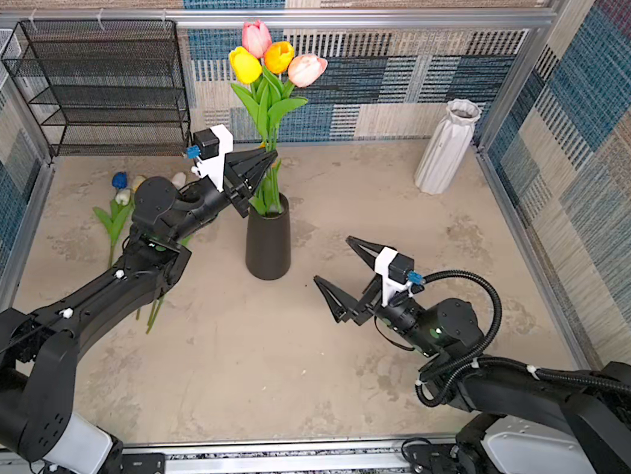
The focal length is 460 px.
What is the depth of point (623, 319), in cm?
82.5
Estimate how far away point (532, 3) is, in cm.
99.2
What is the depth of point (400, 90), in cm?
117.7
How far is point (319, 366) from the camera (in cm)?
86.9
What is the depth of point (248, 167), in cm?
67.0
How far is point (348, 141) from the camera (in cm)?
129.0
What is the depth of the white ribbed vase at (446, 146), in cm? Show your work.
Actual size ≈ 23.6 cm
Opposite edges: (428, 192), (465, 99)
Apparent size = √((465 − 428)² + (192 − 99)²) = 100 px
Depth = focal length × actual size ÷ apparent size = 460 × 23.6 ÷ 100 = 108.6 cm
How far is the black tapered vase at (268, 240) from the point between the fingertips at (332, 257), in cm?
18.8
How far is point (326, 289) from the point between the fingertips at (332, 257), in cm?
5.6
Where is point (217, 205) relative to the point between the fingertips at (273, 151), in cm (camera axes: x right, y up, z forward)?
-8.5, -8.4, -3.0
